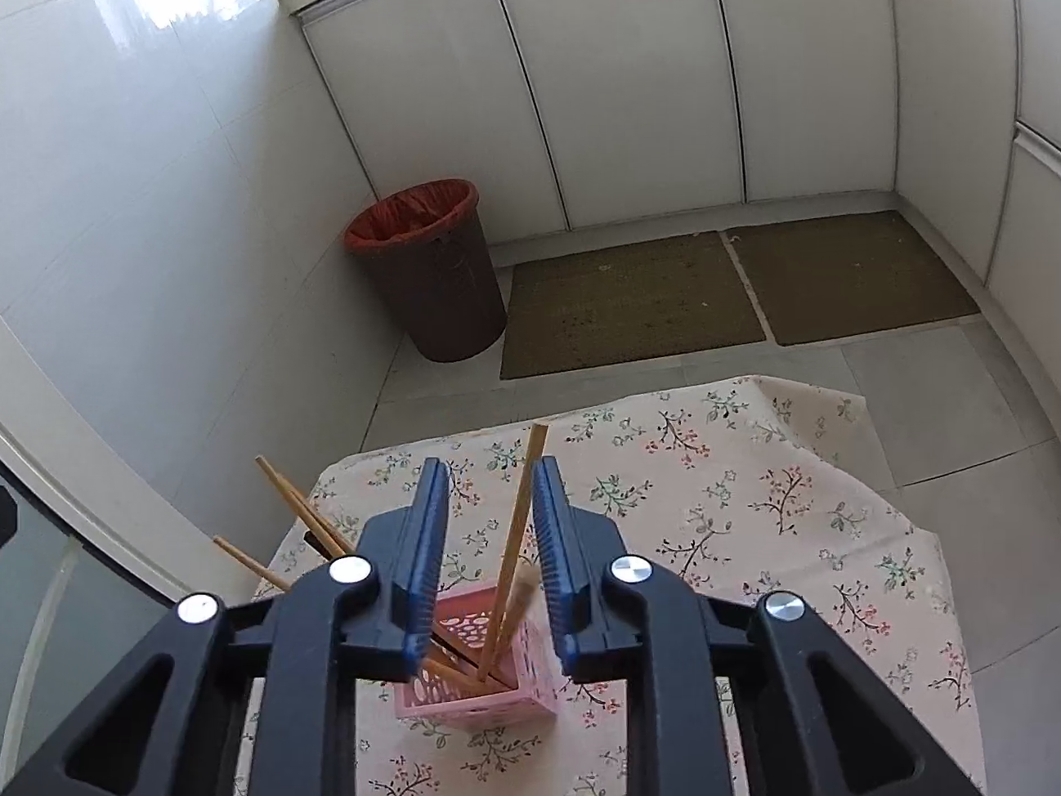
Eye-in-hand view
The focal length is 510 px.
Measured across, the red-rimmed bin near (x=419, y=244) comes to 22.5 centimetres.
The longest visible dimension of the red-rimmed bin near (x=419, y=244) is 36.6 centimetres.
